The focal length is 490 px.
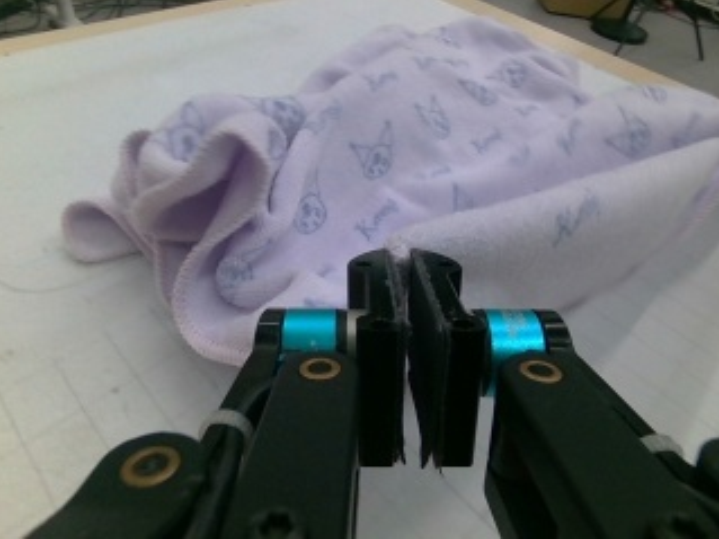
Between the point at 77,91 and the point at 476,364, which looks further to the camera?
the point at 77,91

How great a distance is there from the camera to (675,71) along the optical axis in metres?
2.149

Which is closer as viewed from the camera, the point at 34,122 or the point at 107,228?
the point at 107,228

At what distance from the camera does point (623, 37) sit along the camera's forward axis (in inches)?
91.26

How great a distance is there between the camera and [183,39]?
0.381 metres

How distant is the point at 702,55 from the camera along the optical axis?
7.605 ft

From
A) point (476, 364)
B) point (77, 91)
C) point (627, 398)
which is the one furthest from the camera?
point (77, 91)

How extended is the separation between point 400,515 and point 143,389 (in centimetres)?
10.2

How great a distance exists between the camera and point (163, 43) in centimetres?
37.1

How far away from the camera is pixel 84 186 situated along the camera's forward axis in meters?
0.251

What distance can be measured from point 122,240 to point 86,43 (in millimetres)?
224

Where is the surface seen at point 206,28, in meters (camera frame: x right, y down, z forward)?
(-0.127, -0.199, 0.399)

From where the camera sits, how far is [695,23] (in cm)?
248.4

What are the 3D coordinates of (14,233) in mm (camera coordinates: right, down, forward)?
(-160, -17, 222)

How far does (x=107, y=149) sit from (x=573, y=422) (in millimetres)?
285

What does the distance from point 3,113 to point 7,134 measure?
24 millimetres

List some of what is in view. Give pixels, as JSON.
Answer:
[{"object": "towel", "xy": [415, 156]}]

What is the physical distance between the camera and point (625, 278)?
0.254 metres
